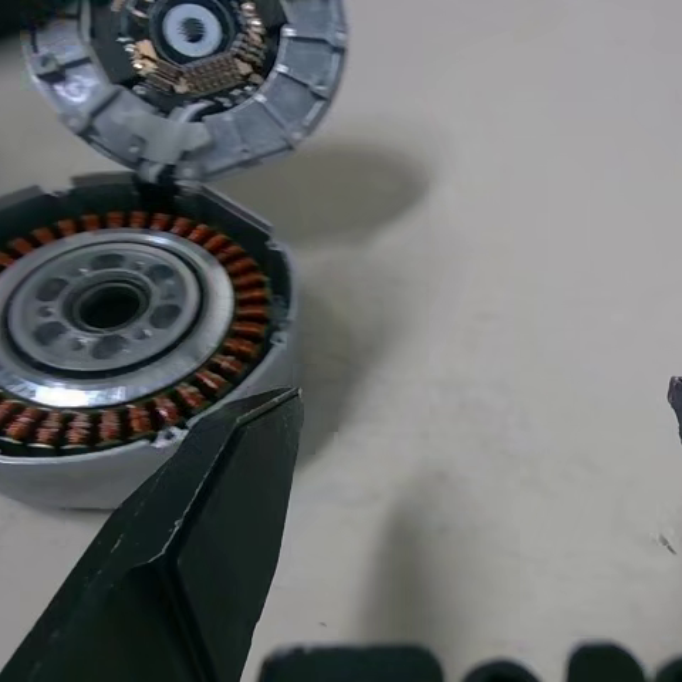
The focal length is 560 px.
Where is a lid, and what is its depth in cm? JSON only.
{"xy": [193, 91], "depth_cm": 17.0}
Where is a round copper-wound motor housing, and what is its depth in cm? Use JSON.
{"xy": [137, 304], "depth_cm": 14.6}
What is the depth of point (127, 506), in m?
0.063
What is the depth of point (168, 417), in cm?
12.7
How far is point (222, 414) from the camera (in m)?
0.080
